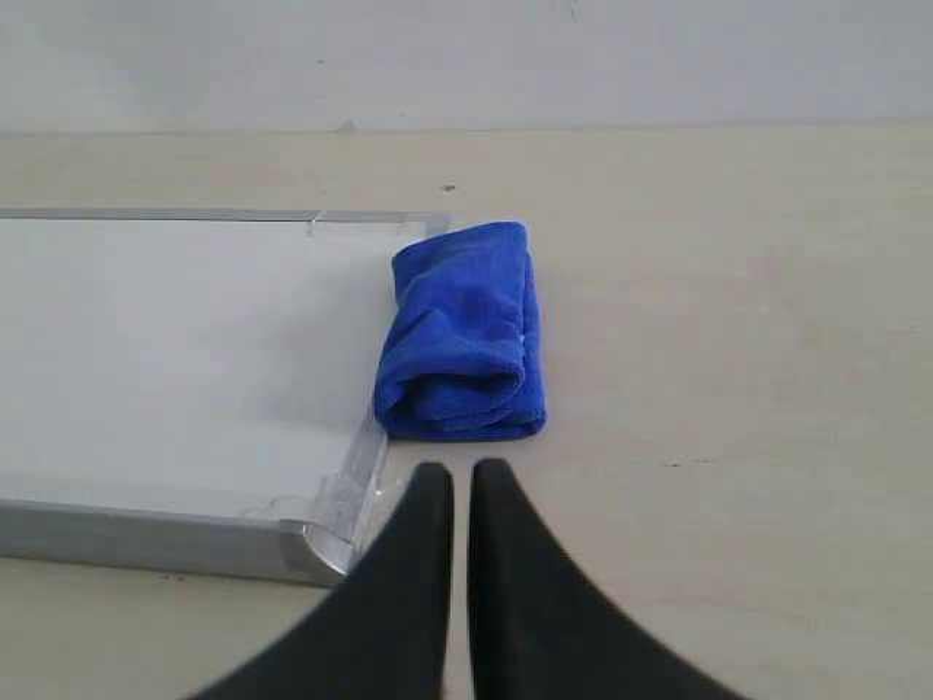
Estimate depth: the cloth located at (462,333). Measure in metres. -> 0.374 m
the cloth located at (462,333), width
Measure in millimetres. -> 85 mm
